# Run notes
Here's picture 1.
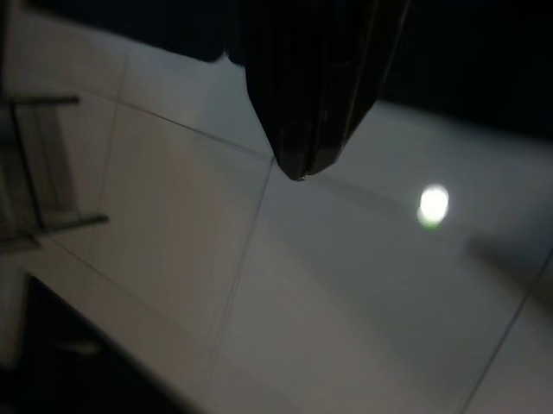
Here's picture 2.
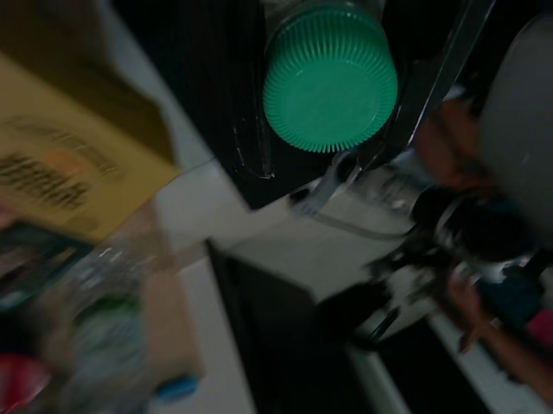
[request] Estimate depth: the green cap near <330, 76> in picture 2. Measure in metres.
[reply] 0.064
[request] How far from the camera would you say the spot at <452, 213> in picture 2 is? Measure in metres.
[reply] 0.366
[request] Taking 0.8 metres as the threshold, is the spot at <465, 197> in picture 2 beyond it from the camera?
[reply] No
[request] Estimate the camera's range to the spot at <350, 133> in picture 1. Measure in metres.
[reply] 0.081
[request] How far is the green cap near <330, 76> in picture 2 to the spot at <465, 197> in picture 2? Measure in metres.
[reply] 0.357
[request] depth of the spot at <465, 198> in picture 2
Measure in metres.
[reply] 0.363
